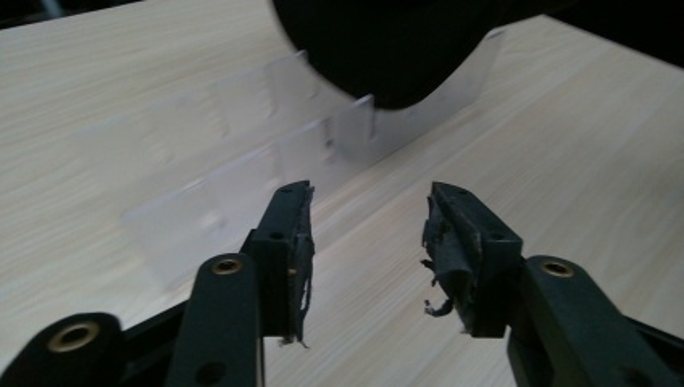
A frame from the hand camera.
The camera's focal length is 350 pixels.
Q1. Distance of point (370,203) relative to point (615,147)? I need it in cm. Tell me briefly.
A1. The distance of point (615,147) from point (370,203) is about 22.9 centimetres.

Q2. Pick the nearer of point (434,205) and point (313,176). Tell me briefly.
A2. Between point (313,176) and point (434,205), the nearer to the camera turns out to be point (434,205).

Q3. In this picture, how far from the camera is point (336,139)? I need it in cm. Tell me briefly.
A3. Along the camera's viewing axis, point (336,139) is 20.8 centimetres out.

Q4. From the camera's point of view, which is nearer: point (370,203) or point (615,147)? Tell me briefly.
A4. In the comparison between point (370,203) and point (615,147), the closer to the camera is point (370,203).

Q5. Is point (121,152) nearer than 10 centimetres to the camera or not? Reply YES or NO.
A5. NO

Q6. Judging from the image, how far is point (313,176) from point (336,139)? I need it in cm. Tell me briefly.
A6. Taking depth into account, point (313,176) and point (336,139) are 2.8 centimetres apart.

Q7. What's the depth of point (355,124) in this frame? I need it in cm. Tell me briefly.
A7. Point (355,124) lies at roughly 21.1 centimetres from the camera.

